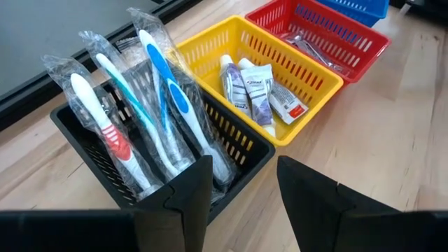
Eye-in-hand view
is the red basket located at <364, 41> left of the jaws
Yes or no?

no

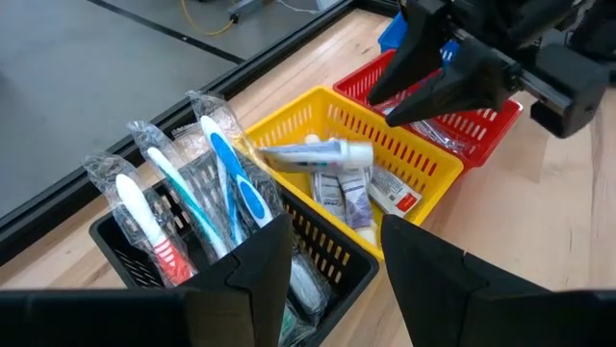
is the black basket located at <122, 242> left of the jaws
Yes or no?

yes

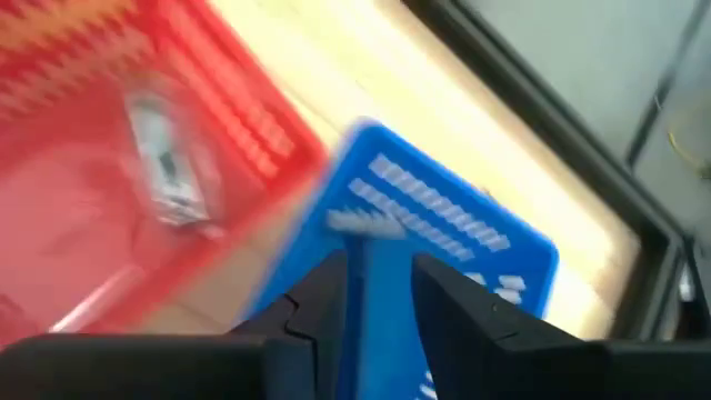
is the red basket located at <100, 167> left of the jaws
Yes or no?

yes

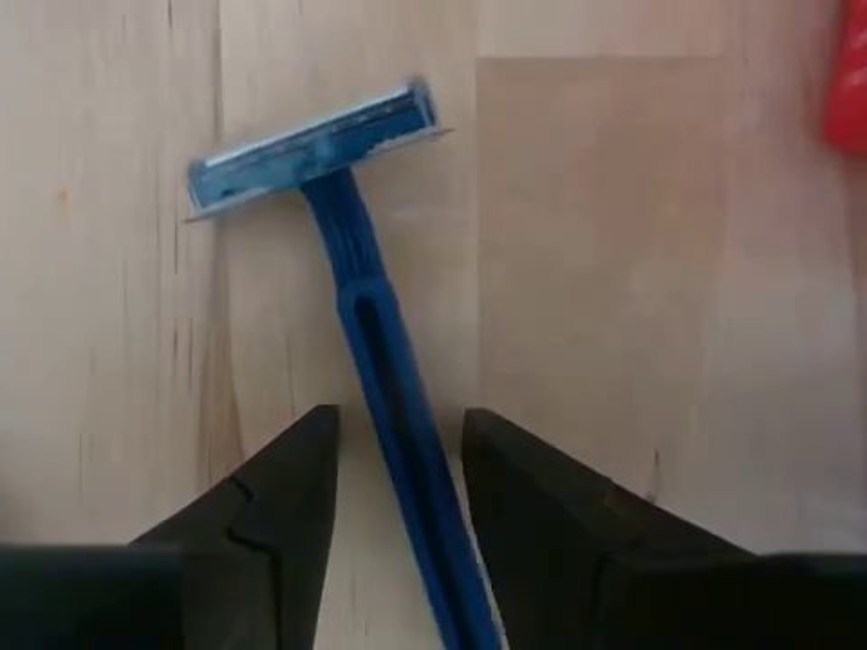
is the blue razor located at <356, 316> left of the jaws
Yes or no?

yes

